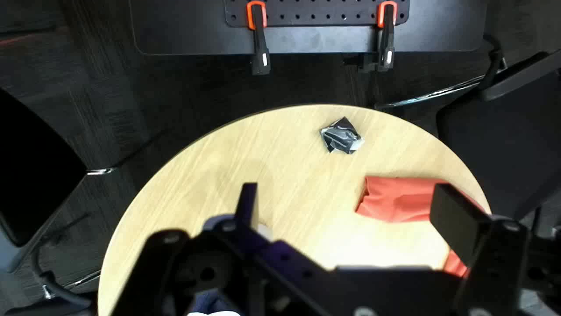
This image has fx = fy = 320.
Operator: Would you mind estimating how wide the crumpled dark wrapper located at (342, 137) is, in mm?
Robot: 65 millimeters
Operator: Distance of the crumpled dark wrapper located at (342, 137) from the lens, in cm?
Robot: 61.4 centimeters
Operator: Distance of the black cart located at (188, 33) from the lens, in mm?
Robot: 543 millimeters
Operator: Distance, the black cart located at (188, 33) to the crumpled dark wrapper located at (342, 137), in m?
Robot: 0.329 meters
